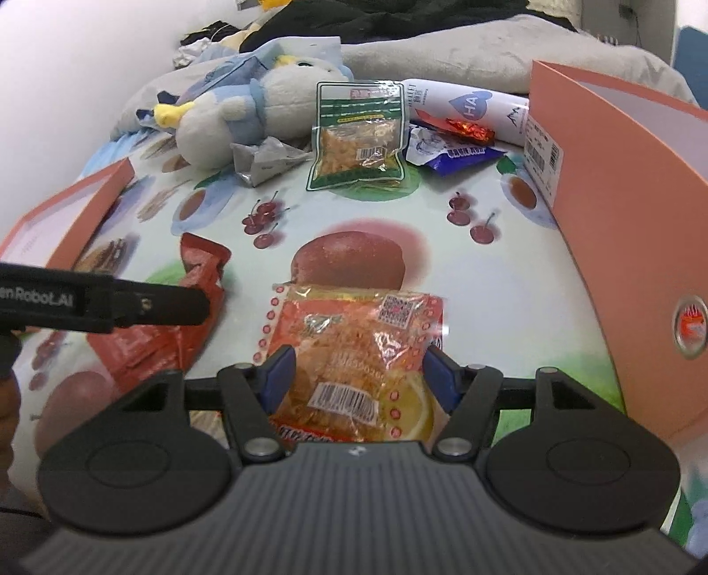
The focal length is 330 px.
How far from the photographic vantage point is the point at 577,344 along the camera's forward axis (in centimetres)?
16.5

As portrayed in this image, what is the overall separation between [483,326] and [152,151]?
590mm

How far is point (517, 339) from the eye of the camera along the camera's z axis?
0.176m

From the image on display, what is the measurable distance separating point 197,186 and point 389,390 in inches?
13.22

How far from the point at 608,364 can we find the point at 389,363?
138 mm

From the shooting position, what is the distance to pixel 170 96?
390 mm

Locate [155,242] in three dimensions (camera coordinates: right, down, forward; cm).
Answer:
(-20.8, -3.3, 28.6)

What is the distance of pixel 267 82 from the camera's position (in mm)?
332

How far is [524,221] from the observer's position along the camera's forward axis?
247 millimetres

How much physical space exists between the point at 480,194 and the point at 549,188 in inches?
2.56

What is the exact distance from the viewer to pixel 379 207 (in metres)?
0.277

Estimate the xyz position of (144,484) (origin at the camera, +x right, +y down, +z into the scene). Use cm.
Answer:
(-3.7, 3.6, 3.9)

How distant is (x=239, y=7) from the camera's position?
1.407 metres

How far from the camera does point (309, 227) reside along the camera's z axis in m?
0.271

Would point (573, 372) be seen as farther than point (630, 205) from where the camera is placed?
Yes

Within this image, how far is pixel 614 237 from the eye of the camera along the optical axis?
0.150 m

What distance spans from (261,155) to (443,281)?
0.214 m

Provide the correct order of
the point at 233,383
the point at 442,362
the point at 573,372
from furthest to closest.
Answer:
1. the point at 573,372
2. the point at 442,362
3. the point at 233,383

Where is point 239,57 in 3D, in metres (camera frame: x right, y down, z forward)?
(-0.163, -0.295, 0.353)

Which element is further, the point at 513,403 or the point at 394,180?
the point at 394,180

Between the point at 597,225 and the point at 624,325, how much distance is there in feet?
0.224

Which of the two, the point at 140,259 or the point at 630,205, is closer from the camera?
the point at 630,205

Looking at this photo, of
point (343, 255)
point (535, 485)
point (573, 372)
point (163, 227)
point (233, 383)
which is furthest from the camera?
point (163, 227)
